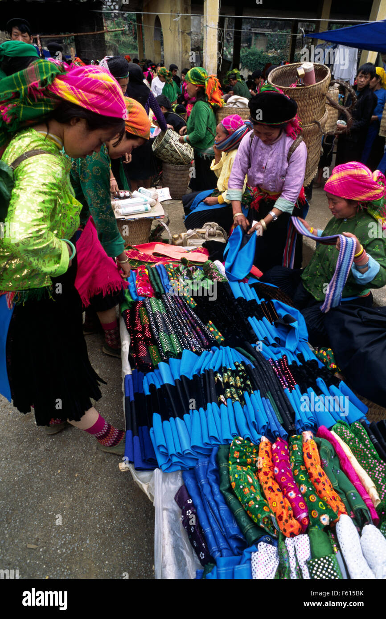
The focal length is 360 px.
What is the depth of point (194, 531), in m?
1.52
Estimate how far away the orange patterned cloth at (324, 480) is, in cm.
154.0
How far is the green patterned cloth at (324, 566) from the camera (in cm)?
129.3
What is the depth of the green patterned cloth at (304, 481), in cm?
150.9
